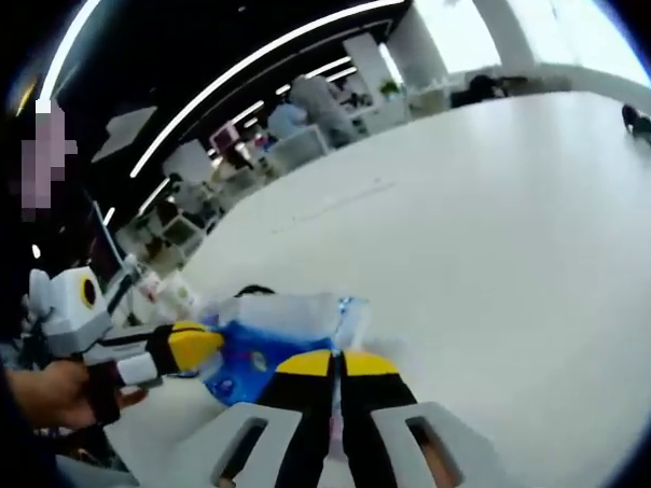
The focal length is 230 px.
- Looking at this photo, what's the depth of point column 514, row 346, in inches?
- approximately 4.4 inches
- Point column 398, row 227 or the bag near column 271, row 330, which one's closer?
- the bag near column 271, row 330
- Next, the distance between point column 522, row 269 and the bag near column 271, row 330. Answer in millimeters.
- approximately 223 millimeters
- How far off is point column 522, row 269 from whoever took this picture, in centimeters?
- approximately 15.2 centimeters
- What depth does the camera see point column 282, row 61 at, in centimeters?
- approximately 386.9 centimeters
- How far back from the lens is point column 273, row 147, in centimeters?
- approximately 168.1 centimeters
